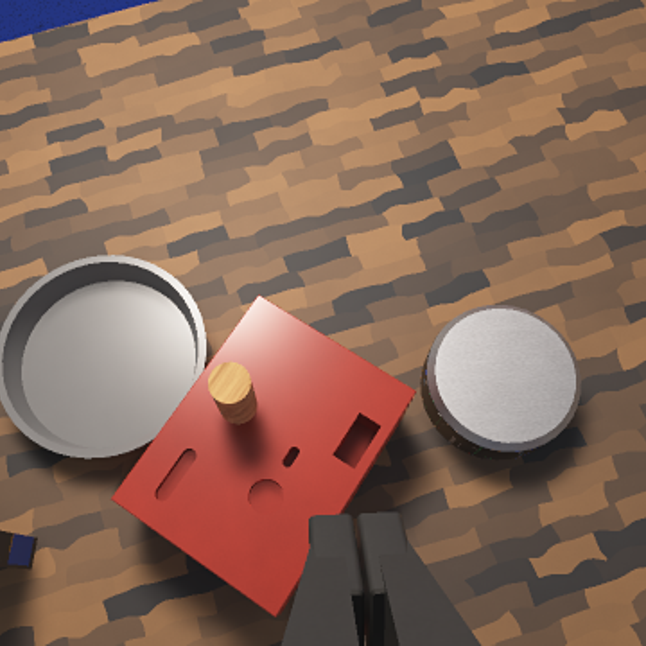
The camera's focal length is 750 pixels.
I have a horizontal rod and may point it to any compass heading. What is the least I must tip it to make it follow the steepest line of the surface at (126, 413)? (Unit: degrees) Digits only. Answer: 0
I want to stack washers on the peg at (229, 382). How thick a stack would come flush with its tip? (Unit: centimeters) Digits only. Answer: 4.4
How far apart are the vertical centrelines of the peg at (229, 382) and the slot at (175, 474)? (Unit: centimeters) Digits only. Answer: 4.7
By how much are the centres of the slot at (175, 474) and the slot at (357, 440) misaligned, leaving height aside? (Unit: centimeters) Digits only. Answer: 9.2
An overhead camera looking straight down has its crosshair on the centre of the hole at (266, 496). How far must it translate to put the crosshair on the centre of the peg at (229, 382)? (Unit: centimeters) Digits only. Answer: 4.9
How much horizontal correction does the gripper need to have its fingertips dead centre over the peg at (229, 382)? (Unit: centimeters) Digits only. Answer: 9.5
